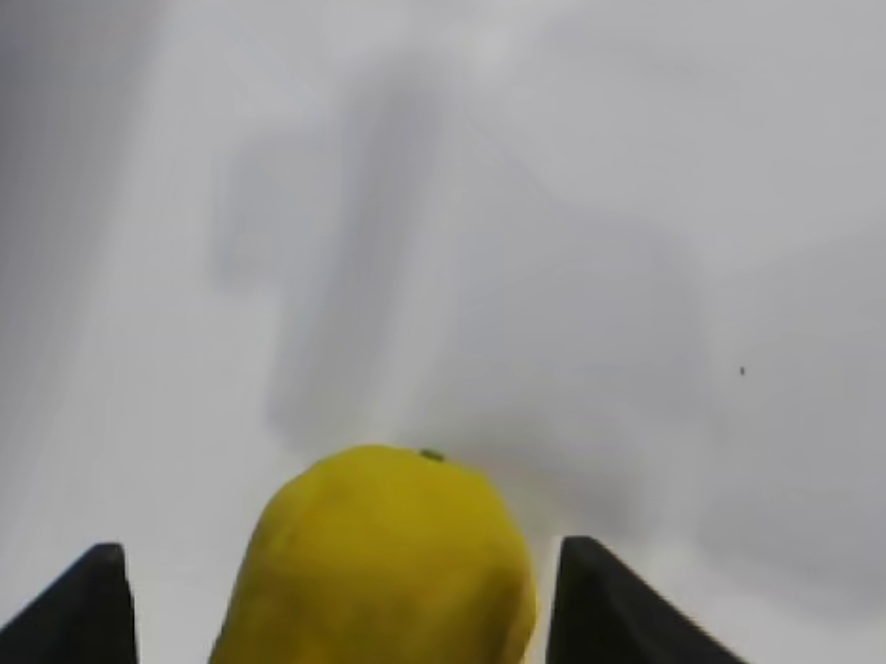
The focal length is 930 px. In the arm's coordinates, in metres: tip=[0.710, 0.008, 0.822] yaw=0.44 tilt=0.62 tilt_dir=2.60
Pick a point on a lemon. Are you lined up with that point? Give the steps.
Lemon: pixel (368, 653)
Spot straight below the gripper: (335, 604)
Offset right in the picture ~ 0.005 m
Offset up in the picture ~ -0.006 m
Picture right, in the arm's axes = (cos(yaw), sin(yaw)) = (cos(0.44), sin(0.44)) = (0.905, 0.426)
Picture up, in the arm's axes = (-sin(yaw), cos(yaw)) = (-0.426, 0.905)
Move = offset right * picture right + offset up * picture up = 0.005 * (0.905, 0.426) + (-0.006) * (-0.426, 0.905) = (0.007, -0.003) m
Target = tip + move = (0.710, 0.008) + (0.007, -0.003) = (0.717, 0.005) m
Distance to move = sqrt(0.007**2 + (-0.003)**2) = 0.008 m
Lined up (within 0.02 m)? 0.008 < 0.02, so yes
